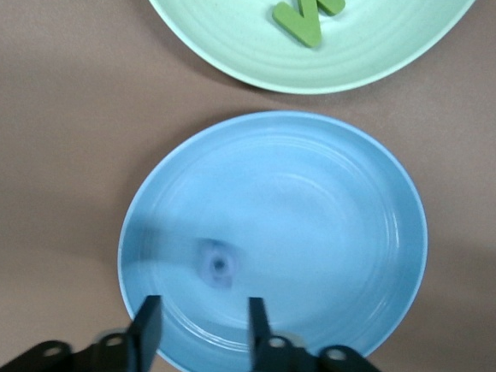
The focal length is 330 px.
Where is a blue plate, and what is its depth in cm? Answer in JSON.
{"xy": [333, 246], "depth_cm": 23.2}
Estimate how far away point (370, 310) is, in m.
0.236
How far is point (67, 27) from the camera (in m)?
0.187
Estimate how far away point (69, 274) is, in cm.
23.3
